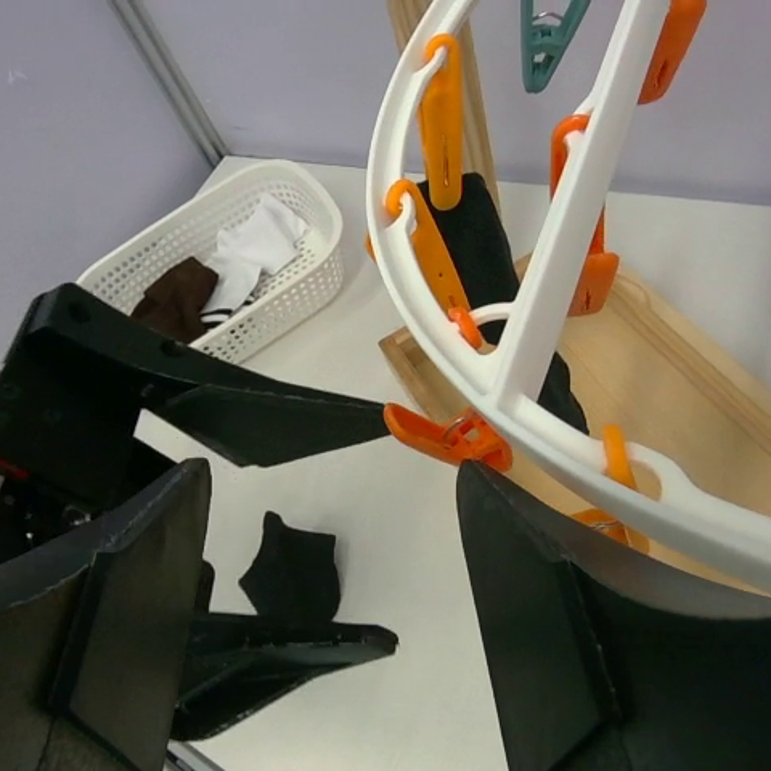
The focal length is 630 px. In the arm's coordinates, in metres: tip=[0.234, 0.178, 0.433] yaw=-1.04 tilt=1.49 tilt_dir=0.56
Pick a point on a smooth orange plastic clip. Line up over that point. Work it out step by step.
Smooth orange plastic clip: at (440, 111)
Going straight down, the gripper lands at: (522, 721)
Gap right in the image ~ 0.039 m (measured parallel to the ground, though from here the point appears left of the landing spot)
Gap up in the image ~ 0.166 m
Image right, in the arm's axes = (cos(yaw), sin(yaw)) = (cos(-1.04), sin(-1.04)) = (0.506, -0.862)
Image up, in the arm's axes = (-sin(yaw), cos(yaw)) = (0.862, 0.506)
Move = gap right * image right + gap up * image up = 0.039 * (0.506, -0.862) + 0.166 * (0.862, 0.506) = (0.163, 0.050) m
Goal = tip + move = (0.234, 0.178) + (0.163, 0.050) = (0.397, 0.228) m
Length of the move = sqrt(0.163**2 + 0.050**2) = 0.170 m
Already lined up (within 0.02 m)? 0.170 >= 0.02, so no
